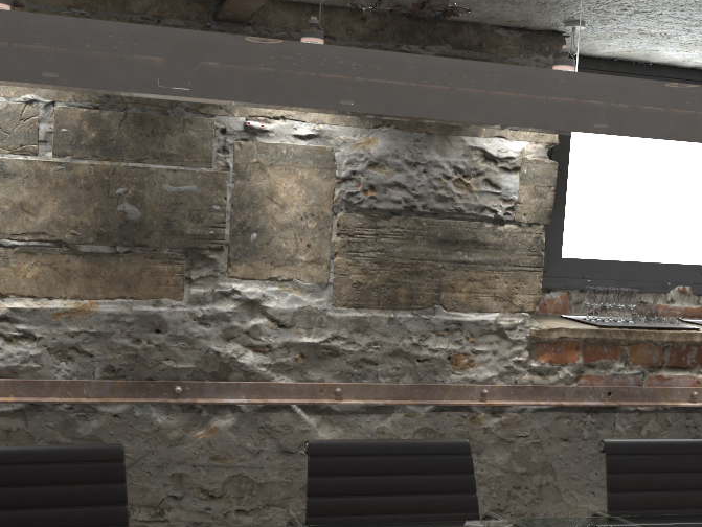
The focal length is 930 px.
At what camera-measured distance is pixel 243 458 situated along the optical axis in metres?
3.20

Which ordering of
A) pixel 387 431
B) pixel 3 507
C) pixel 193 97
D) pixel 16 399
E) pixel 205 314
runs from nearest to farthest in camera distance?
1. pixel 193 97
2. pixel 3 507
3. pixel 16 399
4. pixel 205 314
5. pixel 387 431

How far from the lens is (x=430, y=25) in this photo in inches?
130

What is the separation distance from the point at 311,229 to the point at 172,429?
830 mm

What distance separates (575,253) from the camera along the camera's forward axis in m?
3.97

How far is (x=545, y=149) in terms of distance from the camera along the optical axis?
3472 mm

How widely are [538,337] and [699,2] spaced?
1.28 meters

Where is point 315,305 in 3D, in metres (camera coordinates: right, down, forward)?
(-0.12, 0.15, 3.24)

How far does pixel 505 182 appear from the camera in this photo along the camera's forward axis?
341 cm

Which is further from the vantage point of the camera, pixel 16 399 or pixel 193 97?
pixel 16 399

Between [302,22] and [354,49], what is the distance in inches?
62.7

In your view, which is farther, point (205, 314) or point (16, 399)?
point (205, 314)

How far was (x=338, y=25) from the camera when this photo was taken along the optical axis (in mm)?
3189

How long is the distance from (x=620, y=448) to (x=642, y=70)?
1.89 meters

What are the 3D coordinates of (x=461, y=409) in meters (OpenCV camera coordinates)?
(0.40, 0.53, 3.42)

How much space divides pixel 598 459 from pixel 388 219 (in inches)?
49.8

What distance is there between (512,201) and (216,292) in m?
1.13

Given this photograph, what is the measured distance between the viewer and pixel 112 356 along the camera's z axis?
3.03 m

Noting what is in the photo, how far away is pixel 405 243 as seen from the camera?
10.9ft

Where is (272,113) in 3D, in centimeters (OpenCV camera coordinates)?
(-27, -51, 314)

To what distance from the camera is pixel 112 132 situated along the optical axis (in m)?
2.98

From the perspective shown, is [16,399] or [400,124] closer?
[16,399]

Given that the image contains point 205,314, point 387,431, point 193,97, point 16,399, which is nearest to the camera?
point 193,97
